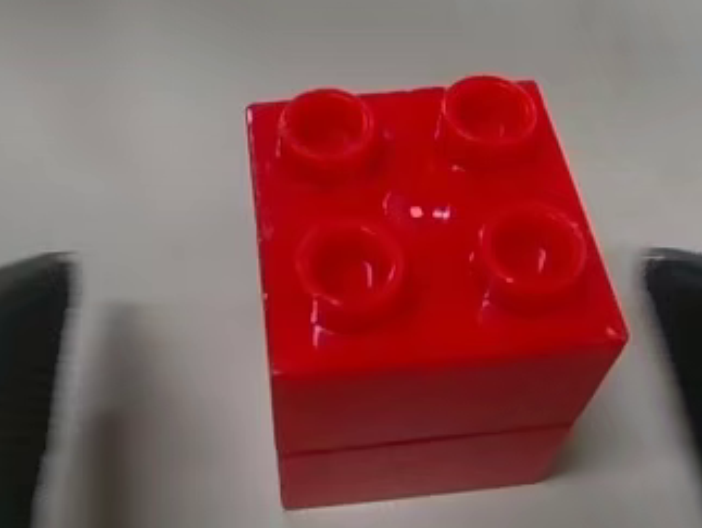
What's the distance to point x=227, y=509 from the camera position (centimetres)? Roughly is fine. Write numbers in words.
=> ten centimetres
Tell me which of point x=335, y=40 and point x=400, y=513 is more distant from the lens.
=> point x=335, y=40
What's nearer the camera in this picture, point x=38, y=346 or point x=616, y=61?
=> point x=38, y=346
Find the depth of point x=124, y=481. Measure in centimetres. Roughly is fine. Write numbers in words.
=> ten centimetres
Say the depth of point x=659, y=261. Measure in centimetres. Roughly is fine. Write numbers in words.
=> ten centimetres
